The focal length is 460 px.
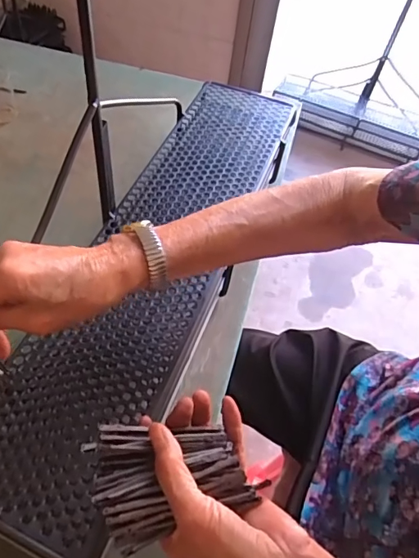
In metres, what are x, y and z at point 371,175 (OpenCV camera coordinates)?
(0.143, -0.094, 0.412)

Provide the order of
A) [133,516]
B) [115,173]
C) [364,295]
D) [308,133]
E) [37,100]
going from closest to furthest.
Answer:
[133,516] → [115,173] → [37,100] → [364,295] → [308,133]

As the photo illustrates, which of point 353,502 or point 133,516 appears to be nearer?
point 133,516

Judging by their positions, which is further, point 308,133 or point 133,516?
point 308,133

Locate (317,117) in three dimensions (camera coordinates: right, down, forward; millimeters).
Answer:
(392, -600, 1664)

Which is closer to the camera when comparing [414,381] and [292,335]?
[414,381]

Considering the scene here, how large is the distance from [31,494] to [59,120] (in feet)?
2.075

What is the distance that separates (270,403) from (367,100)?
4.570 feet

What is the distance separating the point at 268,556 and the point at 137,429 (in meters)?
0.114

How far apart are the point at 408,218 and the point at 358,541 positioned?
27.4 cm

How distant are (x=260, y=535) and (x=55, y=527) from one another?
158 mm

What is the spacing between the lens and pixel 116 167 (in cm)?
70.3

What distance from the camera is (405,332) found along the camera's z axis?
1335 mm

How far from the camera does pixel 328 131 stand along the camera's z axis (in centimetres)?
170.1

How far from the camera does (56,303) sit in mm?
325

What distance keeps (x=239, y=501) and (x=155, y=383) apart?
13.4 centimetres

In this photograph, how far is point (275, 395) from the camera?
60.4 centimetres

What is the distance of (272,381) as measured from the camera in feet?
1.994

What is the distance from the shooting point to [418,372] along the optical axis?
513 millimetres

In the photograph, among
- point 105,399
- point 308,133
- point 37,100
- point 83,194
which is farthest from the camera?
point 308,133

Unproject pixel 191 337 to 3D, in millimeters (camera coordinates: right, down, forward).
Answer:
(-20, 56, 469)

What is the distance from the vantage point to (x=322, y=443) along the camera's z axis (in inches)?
21.30

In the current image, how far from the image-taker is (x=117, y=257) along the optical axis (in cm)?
35.0
